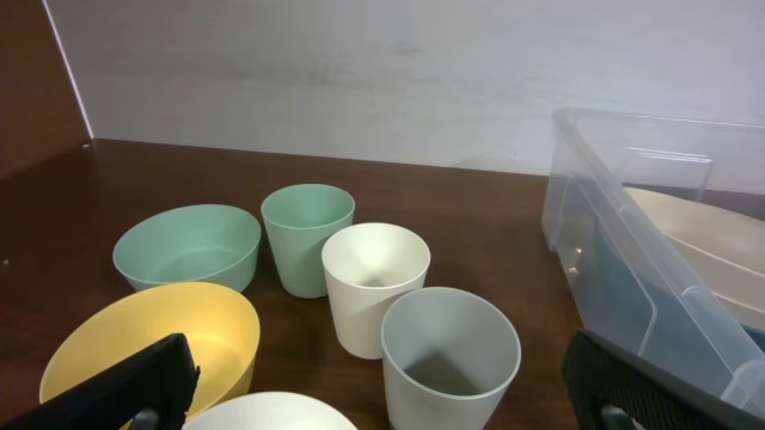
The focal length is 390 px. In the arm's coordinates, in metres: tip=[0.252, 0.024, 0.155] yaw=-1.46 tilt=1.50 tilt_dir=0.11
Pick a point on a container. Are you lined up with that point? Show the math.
Container: at (649, 306)
Going straight down, the gripper lands: below the picture
Gap right in the picture: about 0.154 m
Gap up in the picture: about 0.098 m
Picture right, in the arm's axes = (cos(yaw), sin(yaw)) = (cos(-1.46), sin(-1.46)) = (0.111, -0.994)
Picture up, in the arm's axes = (-sin(yaw), cos(yaw)) = (0.994, 0.111)
Move = gap right * picture right + gap up * picture up = 0.154 * (0.111, -0.994) + 0.098 * (0.994, 0.111) = (0.115, -0.142) m
Target = tip + move = (0.252, 0.024) + (0.115, -0.142) = (0.367, -0.118) m
Distance to move = sqrt(0.115^2 + (-0.142)^2) = 0.183 m
Lined up (within 0.02 m)? 0.183 >= 0.02, so no
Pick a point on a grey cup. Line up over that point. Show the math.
Grey cup: at (450, 336)
Going straight down, the gripper lands: below the picture
Gap right in the picture: about 0.050 m
Gap up in the picture: about 0.119 m
Picture right, in the arm's axes = (cos(yaw), sin(yaw)) = (cos(-1.46), sin(-1.46)) = (0.111, -0.994)
Picture up, in the arm's axes = (-sin(yaw), cos(yaw)) = (0.994, 0.111)
Move = gap right * picture right + gap up * picture up = 0.050 * (0.111, -0.994) + 0.119 * (0.994, 0.111) = (0.124, -0.036) m
Target = tip + move = (0.252, 0.024) + (0.124, -0.036) = (0.376, -0.012) m
Distance to move = sqrt(0.124^2 + (-0.036)^2) = 0.129 m
Lined up already (within 0.02 m)? 0.129 >= 0.02, so no
